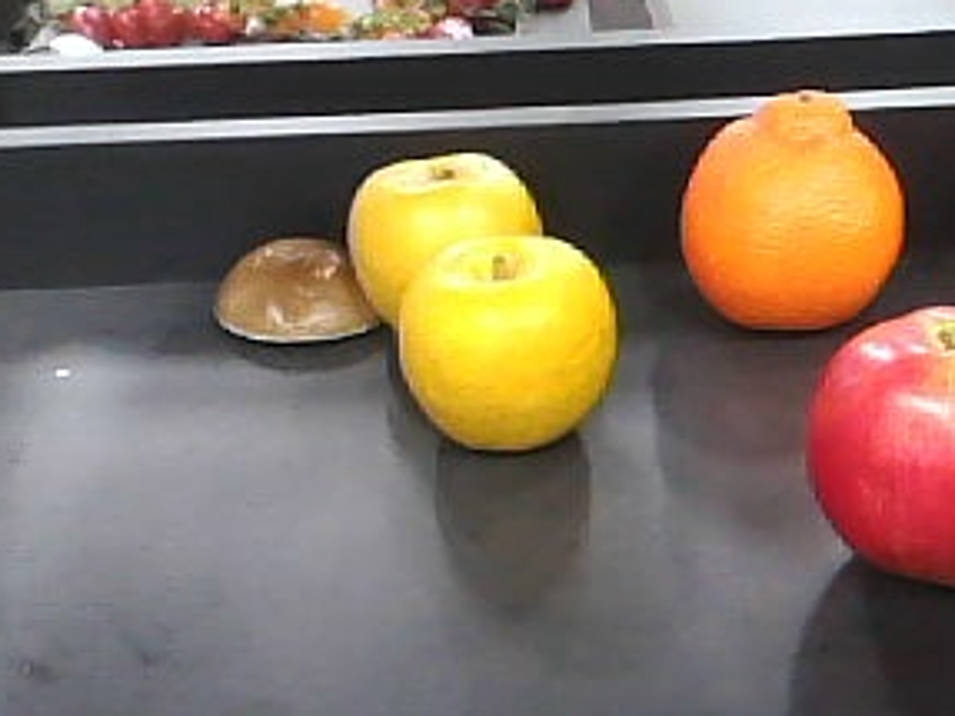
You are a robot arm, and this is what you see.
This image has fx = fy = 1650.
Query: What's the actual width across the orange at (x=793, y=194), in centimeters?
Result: 9.0
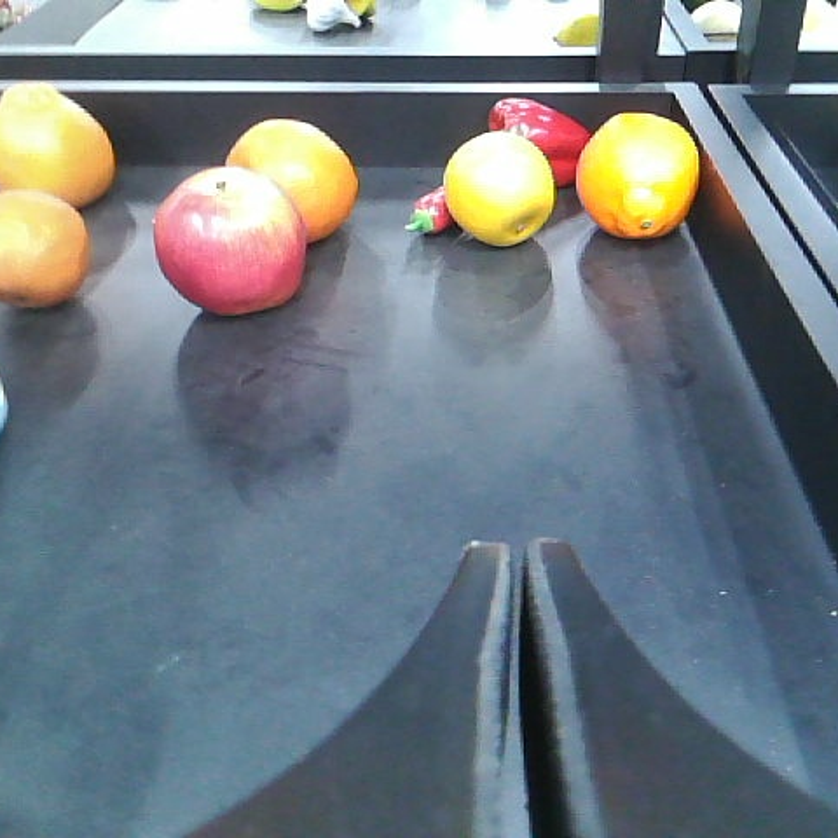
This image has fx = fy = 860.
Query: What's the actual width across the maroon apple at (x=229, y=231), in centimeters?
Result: 9.2
